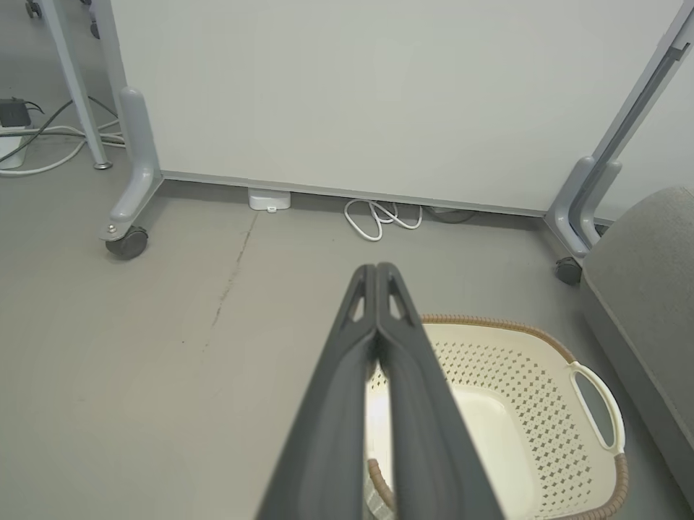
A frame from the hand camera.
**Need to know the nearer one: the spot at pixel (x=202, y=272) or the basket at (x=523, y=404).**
basket at (x=523, y=404)

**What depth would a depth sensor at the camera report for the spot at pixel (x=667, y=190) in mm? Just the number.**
507

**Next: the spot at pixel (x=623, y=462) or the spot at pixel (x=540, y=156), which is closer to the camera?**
spot at pixel (x=623, y=462)

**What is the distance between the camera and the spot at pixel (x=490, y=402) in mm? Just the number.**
536

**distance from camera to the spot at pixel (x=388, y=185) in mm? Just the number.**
794

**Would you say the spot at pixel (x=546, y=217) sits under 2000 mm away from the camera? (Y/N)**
Y.

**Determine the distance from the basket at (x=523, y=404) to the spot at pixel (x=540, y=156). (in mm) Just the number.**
537

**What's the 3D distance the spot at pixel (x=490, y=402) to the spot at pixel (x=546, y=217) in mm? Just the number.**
550

